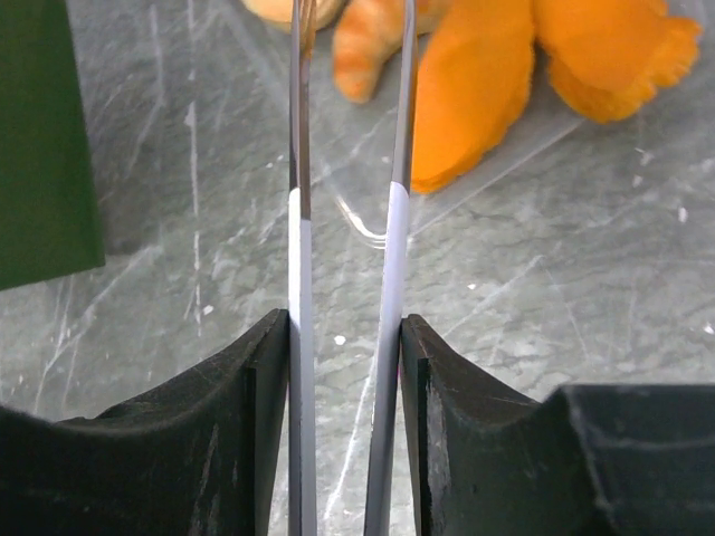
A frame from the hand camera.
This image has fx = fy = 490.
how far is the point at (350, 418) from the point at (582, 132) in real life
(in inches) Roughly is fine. 9 inches
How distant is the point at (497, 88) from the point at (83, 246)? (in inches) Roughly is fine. 12 inches
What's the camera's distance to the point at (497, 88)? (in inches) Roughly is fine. 11 inches
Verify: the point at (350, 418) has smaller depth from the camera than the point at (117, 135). Yes
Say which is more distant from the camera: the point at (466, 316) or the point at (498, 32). The point at (466, 316)
